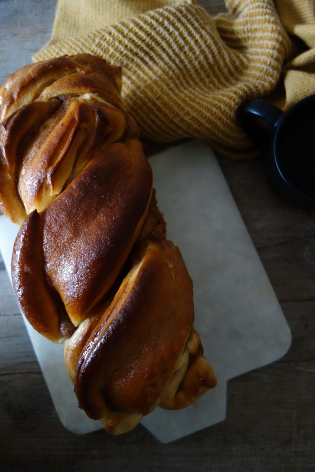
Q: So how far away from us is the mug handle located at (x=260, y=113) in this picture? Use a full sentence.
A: Seen from the camera, the mug handle located at (x=260, y=113) lies at a depth of 14.5 in.
